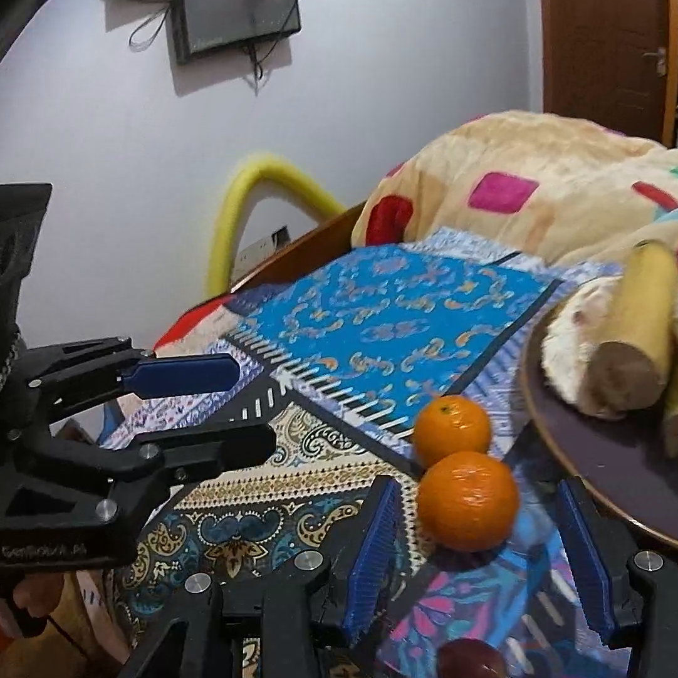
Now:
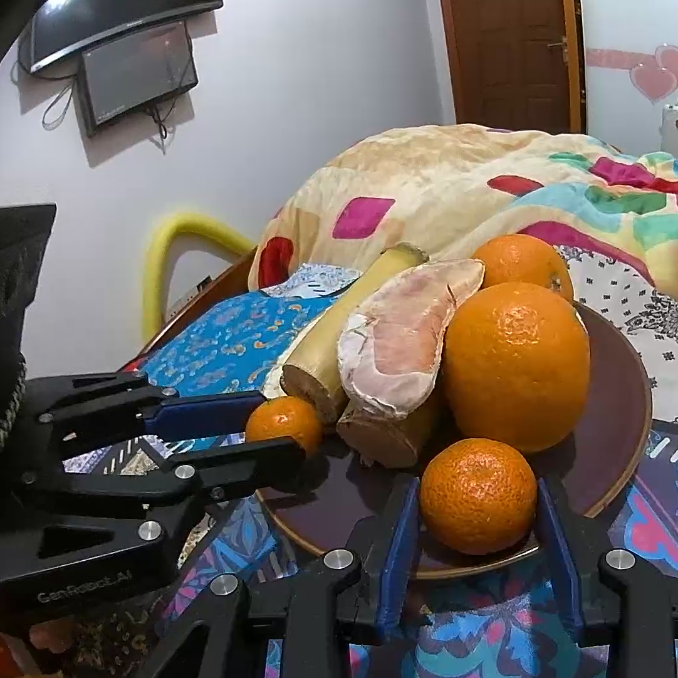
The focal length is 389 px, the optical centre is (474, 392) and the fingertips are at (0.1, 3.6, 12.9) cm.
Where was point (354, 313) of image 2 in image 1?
out of view
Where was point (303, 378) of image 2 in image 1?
[634, 359]
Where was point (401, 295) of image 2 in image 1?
out of view
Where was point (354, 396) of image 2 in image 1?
out of view
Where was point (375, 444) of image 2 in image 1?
out of view
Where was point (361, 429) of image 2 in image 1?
out of view
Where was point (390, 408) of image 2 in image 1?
out of view
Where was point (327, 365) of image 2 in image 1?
[658, 351]
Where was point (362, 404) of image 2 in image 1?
out of view
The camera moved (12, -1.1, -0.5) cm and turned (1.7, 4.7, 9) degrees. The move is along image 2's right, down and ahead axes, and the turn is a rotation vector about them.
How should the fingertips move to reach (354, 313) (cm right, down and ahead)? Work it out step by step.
Match in image 1: out of view, so can't triangulate
Depth ≈ 14.7 cm
Right of the camera ≈ -4.8 cm
Down from the camera ≈ -3.1 cm
Offset = (right, down, depth) − fingertips = (-4.8, -3.1, 14.7) − (0.1, 3.6, 12.9) = (-4.9, -6.7, 1.8) cm
Between the fingers? no
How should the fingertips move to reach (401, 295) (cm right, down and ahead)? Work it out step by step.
Match in image 1: out of view, so can't triangulate
Depth ≈ 15.8 cm
Right of the camera ≈ -3.1 cm
Down from the camera ≈ -4.1 cm
Offset = (right, down, depth) − fingertips = (-3.1, -4.1, 15.8) − (0.1, 3.6, 12.9) = (-3.2, -7.7, 2.9) cm
Between the fingers? no
